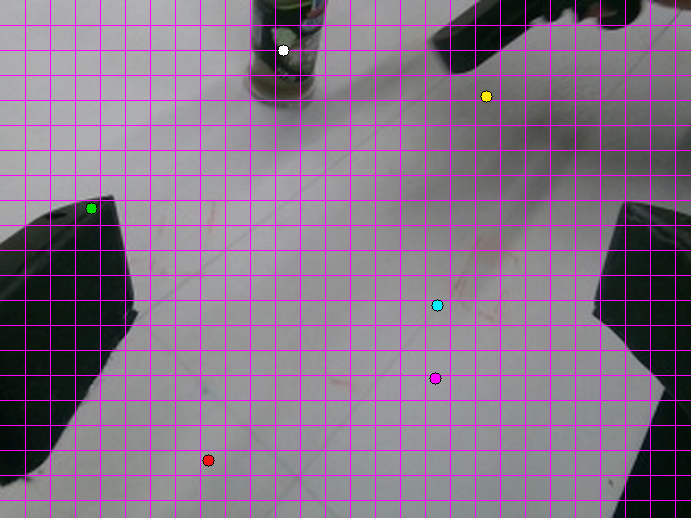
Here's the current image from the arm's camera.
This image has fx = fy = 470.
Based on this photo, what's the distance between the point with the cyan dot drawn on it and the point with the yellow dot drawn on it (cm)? 16.9 centimeters.
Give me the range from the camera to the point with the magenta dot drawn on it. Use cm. 20.8 centimeters.
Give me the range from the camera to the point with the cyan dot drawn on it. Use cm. 22.8 centimeters.
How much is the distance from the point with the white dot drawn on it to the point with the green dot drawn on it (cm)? 19.4 centimeters.
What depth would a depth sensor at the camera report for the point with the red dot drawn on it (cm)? 17.2 centimeters.
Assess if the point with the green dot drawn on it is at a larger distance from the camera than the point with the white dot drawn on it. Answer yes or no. No.
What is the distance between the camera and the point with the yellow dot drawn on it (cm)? 31.8 centimeters.
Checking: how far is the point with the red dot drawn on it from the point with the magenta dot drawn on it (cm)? 10.0 centimeters.
